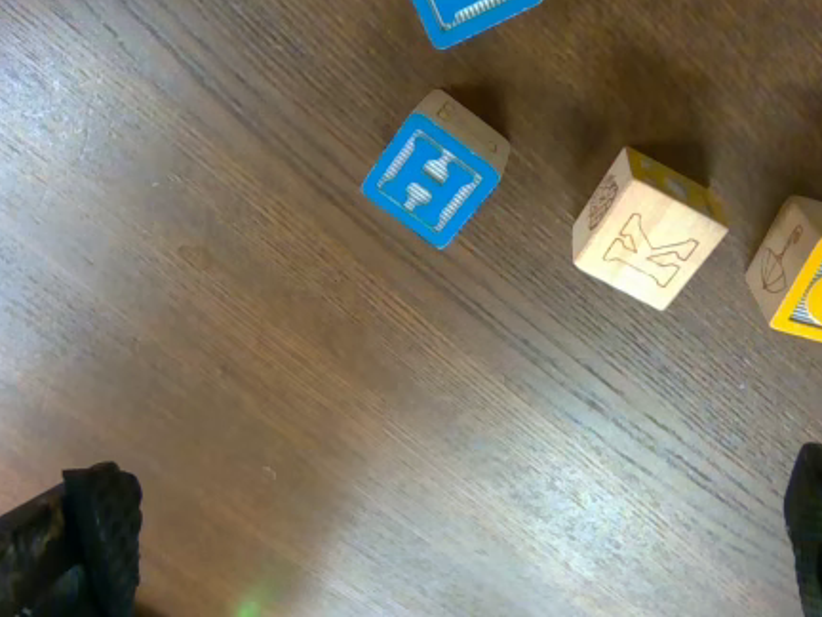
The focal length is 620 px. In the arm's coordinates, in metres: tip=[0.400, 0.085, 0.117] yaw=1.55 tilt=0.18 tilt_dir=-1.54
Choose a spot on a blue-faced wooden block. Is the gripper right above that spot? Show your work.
Blue-faced wooden block: at (436, 172)
Where the gripper would land: (510, 212)
Offset right in the picture ≈ -0.018 m
Offset up in the picture ≈ 0.022 m
Picture right, in the arm's axes = (cos(yaw), sin(yaw)) = (cos(1.55), sin(1.55)) = (0.021, 1.000)
Picture up, in the arm's axes = (-sin(yaw), cos(yaw)) = (-1.000, 0.021)
Move = offset right × picture right + offset up × picture up = -0.018 × (0.021, 1.000) + 0.022 × (-1.000, 0.021) = (-0.022, -0.018) m
Target = tip + move = (0.400, 0.085) + (-0.022, -0.018) = (0.378, 0.067) m
Distance to move = √((-0.022)² + (-0.018)²) = 0.028 m
Lined up (within 0.02 m)? 0.028 ≥ 0.02, so no
